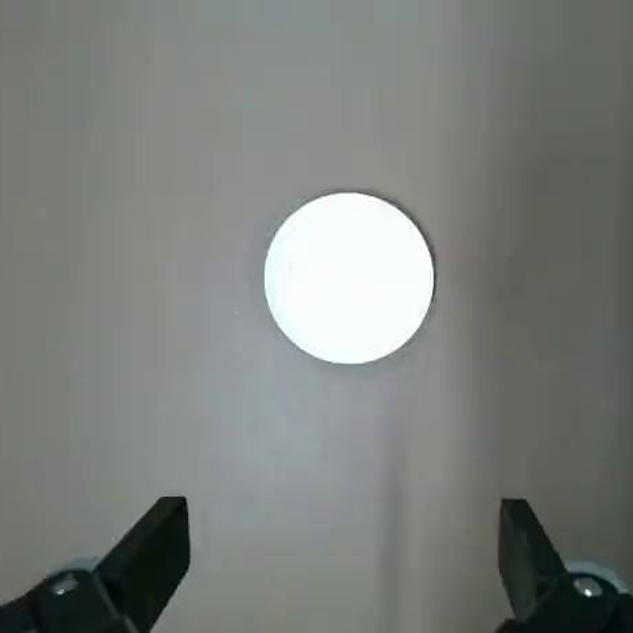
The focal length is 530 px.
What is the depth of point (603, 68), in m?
0.561
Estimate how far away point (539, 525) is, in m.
0.121
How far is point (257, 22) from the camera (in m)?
0.569
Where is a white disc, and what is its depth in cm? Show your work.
Position in the image: (348, 265)
Opposite edges: (349, 193), (349, 363)
Size in pixels = 363 - 193 = 170 px
Actual size ≈ 18.8 cm
Distance = focal length · actual size / size in pixels = 530 · 18.8 / 170 = 58.6 cm
